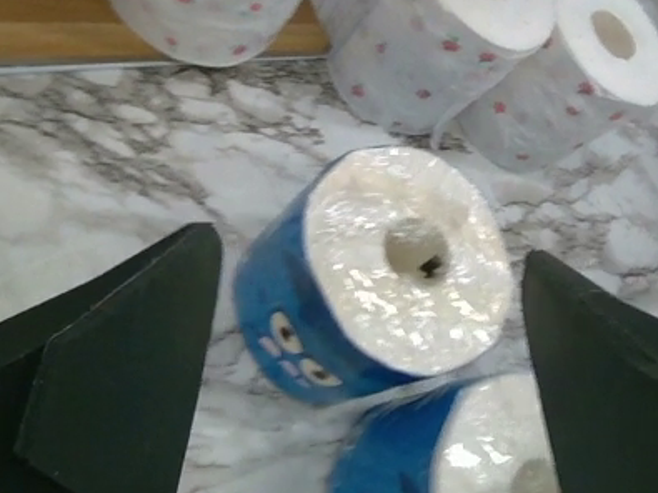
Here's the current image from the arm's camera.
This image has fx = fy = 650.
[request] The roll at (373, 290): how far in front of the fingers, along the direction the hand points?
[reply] About 2.5 inches.
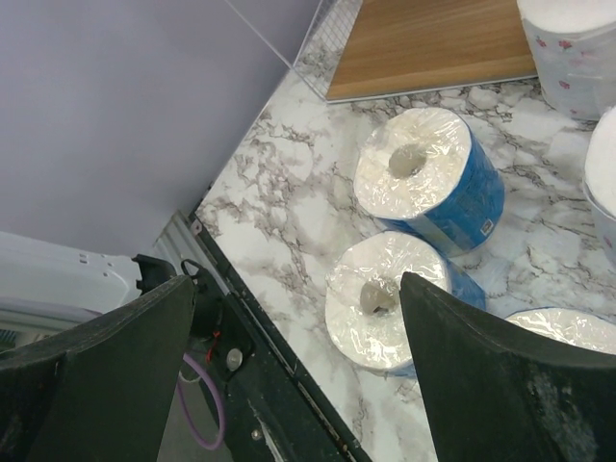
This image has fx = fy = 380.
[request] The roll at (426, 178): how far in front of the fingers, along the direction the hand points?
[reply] About 5.8 inches.
